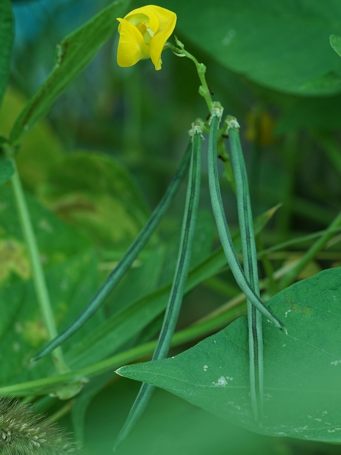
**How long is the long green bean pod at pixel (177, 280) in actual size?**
0.093 m.

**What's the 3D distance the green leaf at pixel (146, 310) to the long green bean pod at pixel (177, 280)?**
0.040 m.

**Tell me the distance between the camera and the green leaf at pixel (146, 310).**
0.226 m.

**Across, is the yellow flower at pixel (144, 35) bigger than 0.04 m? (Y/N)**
N.

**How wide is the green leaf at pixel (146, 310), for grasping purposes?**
0.008 m.

